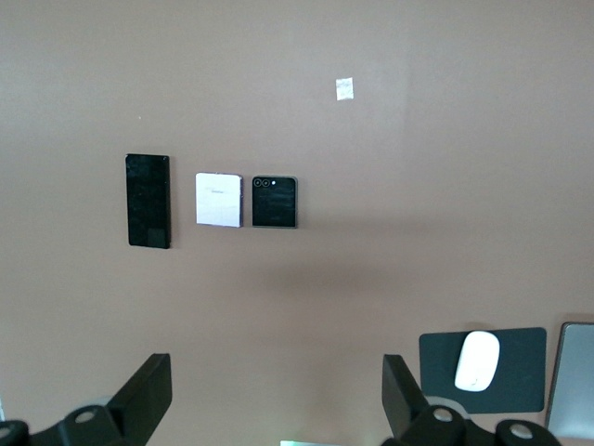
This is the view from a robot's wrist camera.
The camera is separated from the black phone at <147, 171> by 58.6 cm.
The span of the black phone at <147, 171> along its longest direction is 15.6 cm.
